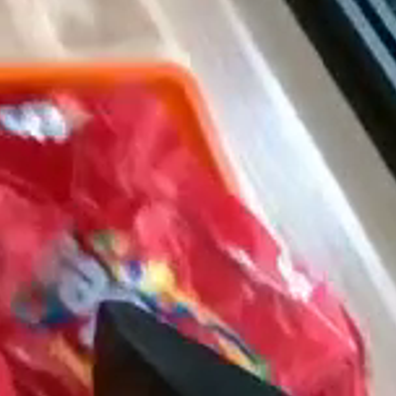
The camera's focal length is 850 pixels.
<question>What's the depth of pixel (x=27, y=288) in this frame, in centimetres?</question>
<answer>around 15.5cm</answer>
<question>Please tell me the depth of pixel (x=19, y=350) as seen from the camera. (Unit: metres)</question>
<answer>around 0.151m</answer>
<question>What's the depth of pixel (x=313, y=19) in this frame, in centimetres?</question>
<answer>around 32.5cm</answer>
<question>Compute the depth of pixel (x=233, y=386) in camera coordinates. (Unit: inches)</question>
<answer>around 3.4in</answer>
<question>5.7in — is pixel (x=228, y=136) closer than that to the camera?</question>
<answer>no</answer>
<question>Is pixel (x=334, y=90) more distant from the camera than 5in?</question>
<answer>yes</answer>
